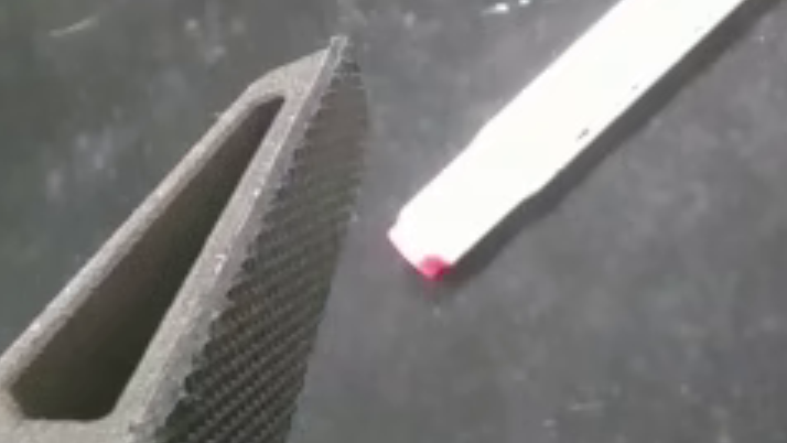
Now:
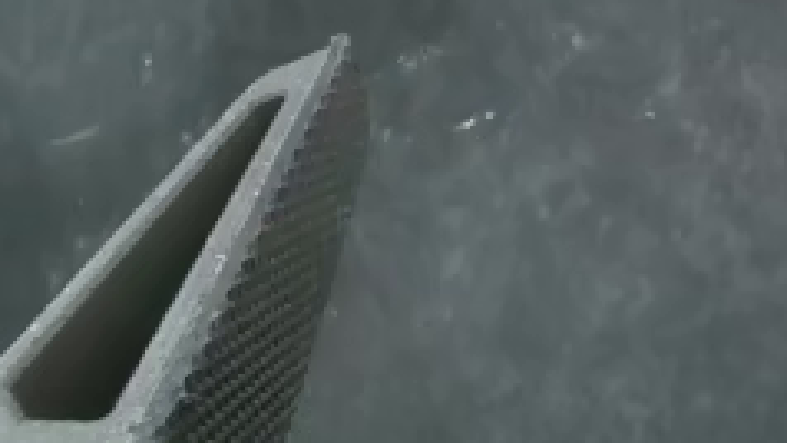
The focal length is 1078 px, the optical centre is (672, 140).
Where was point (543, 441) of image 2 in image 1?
[586, 363]
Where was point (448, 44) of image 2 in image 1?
out of view
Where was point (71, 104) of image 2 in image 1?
out of view
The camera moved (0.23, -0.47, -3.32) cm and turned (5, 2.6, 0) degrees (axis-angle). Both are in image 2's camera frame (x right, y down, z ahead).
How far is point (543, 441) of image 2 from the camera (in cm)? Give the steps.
In image 1: (586, 363)
Lens distortion: small
With the camera's turn undone = (586, 363) rotated by (-5, -2.6, 0) degrees = (534, 464)
Parallax in y = 464 - 441 = 23 px
Pixels from centre = 464 - 140 = 324 px
Depth = (focal length * move down - pixels from centre * move ahead) / parallax = (1078 * (-0.47) - 324 * (-3.32)) / 23 = (-506.66 - (-1075.68)) / 23 = 569.02 / 23 = 24.7 cm
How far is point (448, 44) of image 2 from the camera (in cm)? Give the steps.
In image 1: out of view, so can't triangulate
Estimated depth: about 30.7 cm
